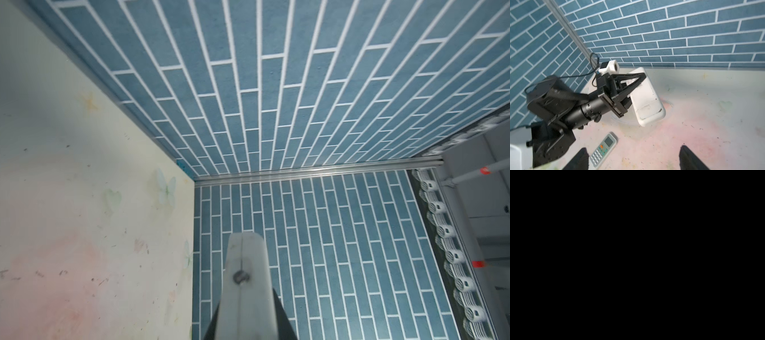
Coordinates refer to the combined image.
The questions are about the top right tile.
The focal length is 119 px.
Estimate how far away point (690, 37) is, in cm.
47.0
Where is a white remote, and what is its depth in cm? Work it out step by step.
Location: (647, 101)
Edges: (631, 101), (655, 90)
Span in pixels = √((655 − 631)² + (101 − 90)²) = 26 px
Physical span ≈ 5.2 cm
Distance from the camera = focal length × physical span / span in pixels = 119 × 5.2 / 26 = 23.8 cm
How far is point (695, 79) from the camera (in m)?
0.500
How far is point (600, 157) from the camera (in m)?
0.428
